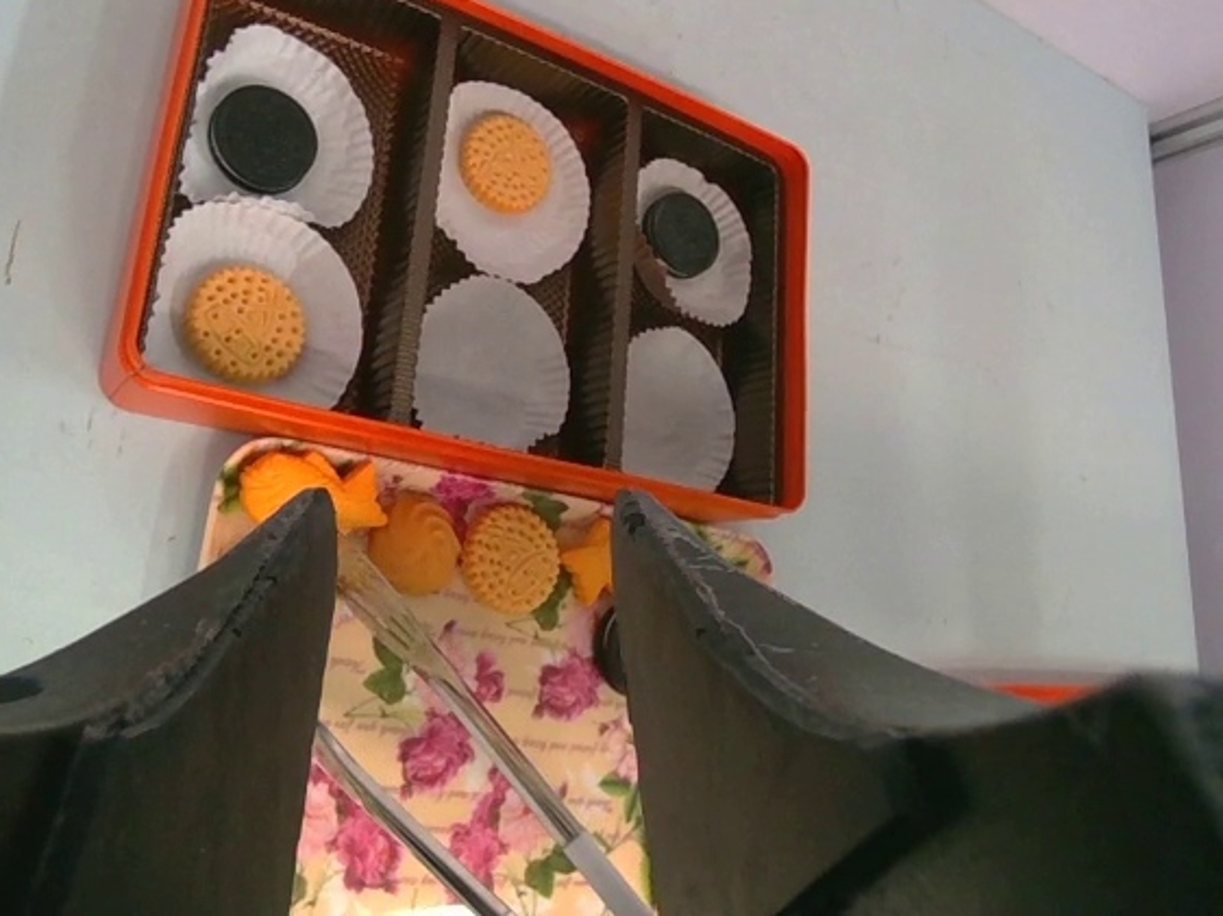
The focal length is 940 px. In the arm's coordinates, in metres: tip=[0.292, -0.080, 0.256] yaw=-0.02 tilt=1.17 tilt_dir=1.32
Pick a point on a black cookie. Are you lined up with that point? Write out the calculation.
Black cookie: pixel (262, 131)
Where the gripper would land if lowered vertically: (165, 572)
Offset right in the picture ≈ 0.022 m
Offset up in the picture ≈ 0.182 m
Picture right, in the arm's axes = (cos(yaw), sin(yaw)) = (cos(-0.02), sin(-0.02)) = (1.000, -0.020)
Picture up, in the arm's axes = (-sin(yaw), cos(yaw)) = (0.020, 1.000)
Move = offset right * picture right + offset up * picture up = 0.022 * (1.000, -0.020) + 0.182 * (0.020, 1.000) = (0.026, 0.182) m
Goal = tip + move = (0.292, -0.080) + (0.026, 0.182) = (0.318, 0.102) m
Distance to move = sqrt(0.026^2 + 0.182^2) = 0.184 m
Lined up (within 0.02 m)? 0.184 >= 0.02, so no
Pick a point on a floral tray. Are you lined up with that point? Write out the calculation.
Floral tray: pixel (525, 655)
Where the gripper would land if lowered vertically: (165, 572)
Offset right in the picture ≈ 0.160 m
Offset up in the picture ≈ -0.034 m
Picture right, in the arm's axes = (cos(yaw), sin(yaw)) = (cos(-0.02), sin(-0.02)) = (1.000, -0.020)
Picture up, in the arm's axes = (-sin(yaw), cos(yaw)) = (0.020, 1.000)
Move = offset right * picture right + offset up * picture up = 0.160 * (1.000, -0.020) + (-0.034) * (0.020, 1.000) = (0.159, -0.037) m
Goal = tip + move = (0.292, -0.080) + (0.159, -0.037) = (0.451, -0.117) m
Distance to move = sqrt(0.159^2 + (-0.037)^2) = 0.163 m
Lined up (within 0.02 m)? 0.163 >= 0.02, so no
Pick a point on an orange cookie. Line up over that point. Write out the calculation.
Orange cookie: pixel (505, 164)
Where the gripper would land if lowered vertically: (165, 572)
Offset right in the picture ≈ 0.141 m
Offset up in the picture ≈ 0.196 m
Picture right, in the arm's axes = (cos(yaw), sin(yaw)) = (cos(-0.02), sin(-0.02)) = (1.000, -0.020)
Picture up, in the arm's axes = (-sin(yaw), cos(yaw)) = (0.020, 1.000)
Move = offset right * picture right + offset up * picture up = 0.141 * (1.000, -0.020) + 0.196 * (0.020, 1.000) = (0.145, 0.193) m
Goal = tip + move = (0.292, -0.080) + (0.145, 0.193) = (0.437, 0.113) m
Distance to move = sqrt(0.145^2 + 0.193^2) = 0.241 m
Lined up before moving (within 0.02 m)? 0.241 >= 0.02, so no
